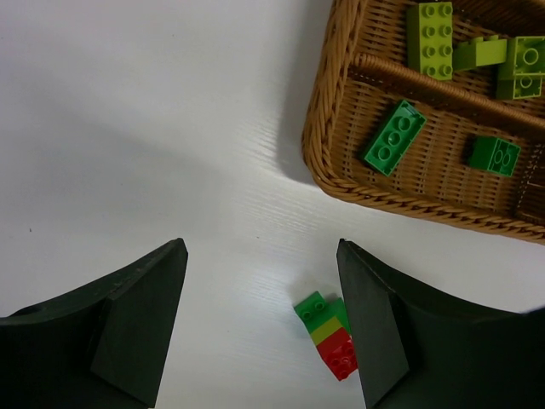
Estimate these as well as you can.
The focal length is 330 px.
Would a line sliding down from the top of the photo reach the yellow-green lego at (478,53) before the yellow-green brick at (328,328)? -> yes
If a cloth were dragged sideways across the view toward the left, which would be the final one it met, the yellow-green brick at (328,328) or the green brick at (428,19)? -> the yellow-green brick
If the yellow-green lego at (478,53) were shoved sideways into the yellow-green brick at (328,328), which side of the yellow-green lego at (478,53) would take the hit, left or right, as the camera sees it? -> left
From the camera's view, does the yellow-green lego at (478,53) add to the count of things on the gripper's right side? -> yes
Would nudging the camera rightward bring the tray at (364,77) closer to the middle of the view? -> yes
